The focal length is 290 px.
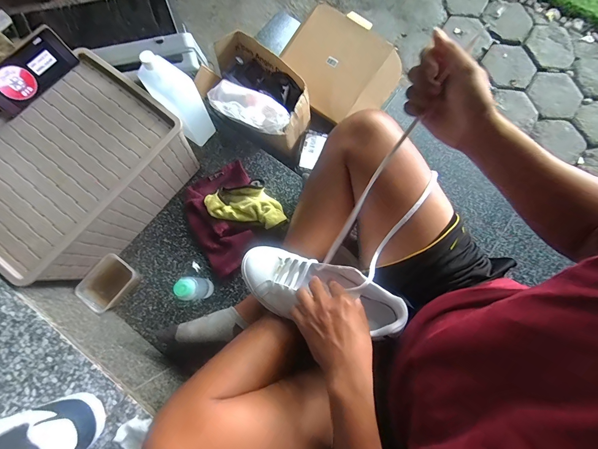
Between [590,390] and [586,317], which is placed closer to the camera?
[590,390]

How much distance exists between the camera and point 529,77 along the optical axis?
3.720 feet

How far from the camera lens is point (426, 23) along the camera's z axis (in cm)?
119.9

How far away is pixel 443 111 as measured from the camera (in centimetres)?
37.0

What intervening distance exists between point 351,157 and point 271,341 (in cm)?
33.7

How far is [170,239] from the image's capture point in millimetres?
681

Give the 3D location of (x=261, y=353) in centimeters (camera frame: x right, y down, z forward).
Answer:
(-5.8, 20.0, 45.7)

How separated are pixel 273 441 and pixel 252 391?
0.218 feet

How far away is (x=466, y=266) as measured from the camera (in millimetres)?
496

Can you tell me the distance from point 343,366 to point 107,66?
2.251ft

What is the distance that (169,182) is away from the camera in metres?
0.65

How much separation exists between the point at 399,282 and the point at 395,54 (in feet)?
2.16

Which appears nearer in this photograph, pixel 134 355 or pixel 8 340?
pixel 8 340

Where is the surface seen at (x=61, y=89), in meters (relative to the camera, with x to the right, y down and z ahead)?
(-0.466, -0.264, 0.575)

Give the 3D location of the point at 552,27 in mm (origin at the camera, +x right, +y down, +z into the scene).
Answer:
(1017, -790, 1179)

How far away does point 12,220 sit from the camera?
1.678 feet

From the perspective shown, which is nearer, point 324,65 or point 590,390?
point 590,390

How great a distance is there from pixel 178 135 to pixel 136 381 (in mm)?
443

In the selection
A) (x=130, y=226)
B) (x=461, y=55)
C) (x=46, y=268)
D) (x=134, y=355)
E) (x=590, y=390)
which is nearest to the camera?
(x=590, y=390)

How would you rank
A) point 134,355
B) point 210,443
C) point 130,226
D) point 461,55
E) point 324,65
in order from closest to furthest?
point 461,55
point 210,443
point 134,355
point 130,226
point 324,65

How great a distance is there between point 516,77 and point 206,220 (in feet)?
4.20

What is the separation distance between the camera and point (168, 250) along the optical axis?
67.6 cm

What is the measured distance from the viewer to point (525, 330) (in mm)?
268
